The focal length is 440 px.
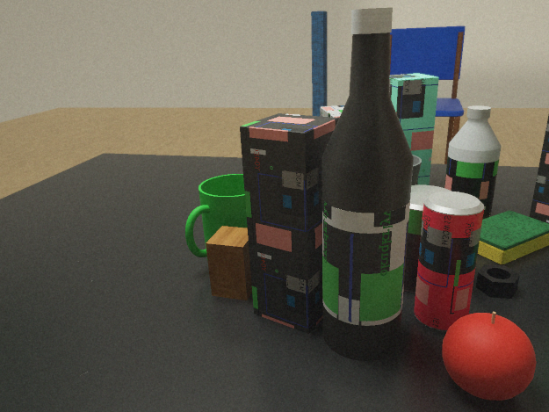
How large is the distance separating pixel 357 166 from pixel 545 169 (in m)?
0.410

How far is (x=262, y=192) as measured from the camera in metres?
0.419

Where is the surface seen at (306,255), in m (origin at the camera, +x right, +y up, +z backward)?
(0.030, -0.046, -0.415)

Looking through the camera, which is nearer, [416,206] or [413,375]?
[413,375]

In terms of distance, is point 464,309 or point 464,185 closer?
point 464,309

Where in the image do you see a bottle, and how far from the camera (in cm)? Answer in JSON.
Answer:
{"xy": [365, 204], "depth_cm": 35.2}

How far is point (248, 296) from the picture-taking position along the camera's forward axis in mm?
512

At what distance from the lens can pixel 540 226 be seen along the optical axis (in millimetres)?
593

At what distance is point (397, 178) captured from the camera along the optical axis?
348 mm

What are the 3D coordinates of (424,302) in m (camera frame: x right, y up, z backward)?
(0.150, -0.097, -0.441)

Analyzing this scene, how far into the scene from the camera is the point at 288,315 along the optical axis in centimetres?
45.6

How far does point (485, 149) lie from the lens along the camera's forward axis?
604mm

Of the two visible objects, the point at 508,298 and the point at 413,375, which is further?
the point at 508,298

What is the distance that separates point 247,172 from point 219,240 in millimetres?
114

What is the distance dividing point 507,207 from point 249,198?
0.499 meters

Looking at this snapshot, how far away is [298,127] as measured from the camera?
15.27 inches

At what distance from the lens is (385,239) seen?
36.4cm

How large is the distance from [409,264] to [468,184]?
20.6 centimetres
